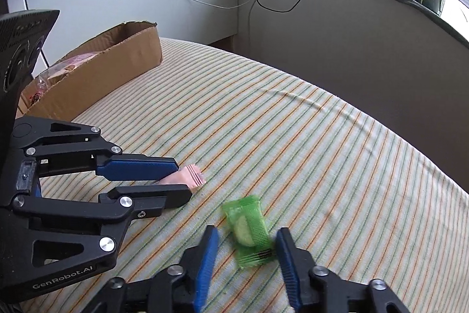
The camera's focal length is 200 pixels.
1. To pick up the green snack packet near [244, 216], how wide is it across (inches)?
0.8
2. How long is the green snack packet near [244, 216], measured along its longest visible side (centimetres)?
4.4
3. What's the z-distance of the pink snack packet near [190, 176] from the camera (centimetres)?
14.0
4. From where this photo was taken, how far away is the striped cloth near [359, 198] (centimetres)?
14.0
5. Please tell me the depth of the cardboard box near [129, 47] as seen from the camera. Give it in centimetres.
18.0
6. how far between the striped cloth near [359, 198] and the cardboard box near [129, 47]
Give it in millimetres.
298
